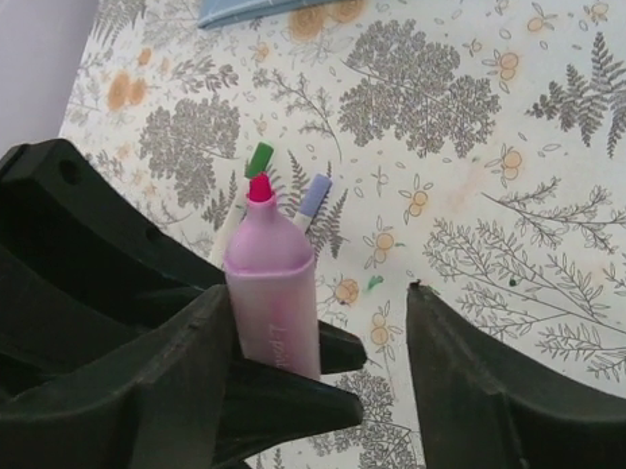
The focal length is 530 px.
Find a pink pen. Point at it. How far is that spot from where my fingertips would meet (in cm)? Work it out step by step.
Where the fingertips would meet: at (320, 299), depth ~ 14.9 cm
Pink pen: at (269, 262), depth ~ 13.2 cm
Ahead = object depth - fingertip depth = 13.2 - 14.9 = -1.7 cm
Right of the fingertips ~ -1.3 cm
Down from the fingertips ~ -1.1 cm
Straight-line distance = sqrt(ahead**2 + right**2 + down**2) = sqrt((-1.7)**2 + (-1.3)**2 + (-1.1)**2) = 2.4 cm
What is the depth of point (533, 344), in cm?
28.0
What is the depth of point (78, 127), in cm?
64.1
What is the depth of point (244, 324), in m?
0.15
